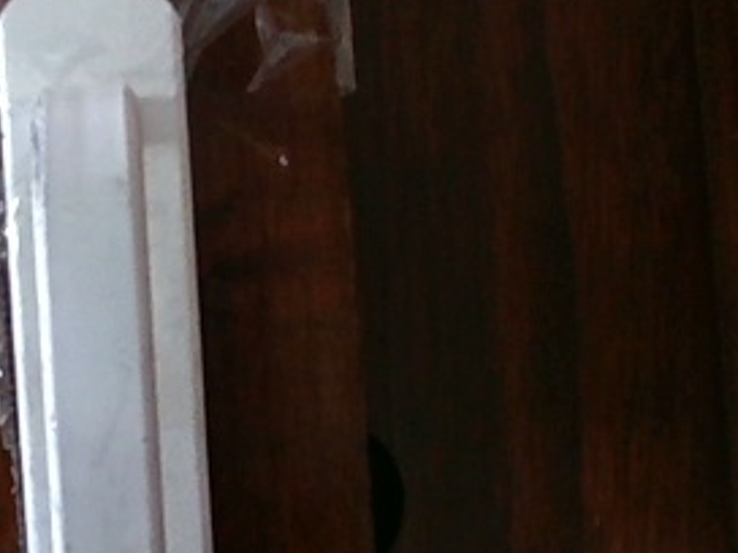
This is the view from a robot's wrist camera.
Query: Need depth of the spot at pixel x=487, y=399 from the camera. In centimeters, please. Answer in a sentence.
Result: The spot at pixel x=487, y=399 sits 26.3 centimeters from the camera.
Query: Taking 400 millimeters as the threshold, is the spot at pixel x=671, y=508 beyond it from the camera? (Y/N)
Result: N
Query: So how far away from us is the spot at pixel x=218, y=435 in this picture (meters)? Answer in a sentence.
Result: The z-distance from the camera to the spot at pixel x=218, y=435 is 0.176 meters.
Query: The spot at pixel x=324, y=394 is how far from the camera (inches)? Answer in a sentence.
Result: The depth of the spot at pixel x=324, y=394 is 7.1 inches.
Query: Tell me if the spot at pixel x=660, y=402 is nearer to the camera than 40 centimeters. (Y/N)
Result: Y
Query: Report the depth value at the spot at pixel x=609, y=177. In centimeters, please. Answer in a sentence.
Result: The depth of the spot at pixel x=609, y=177 is 26.7 centimeters.
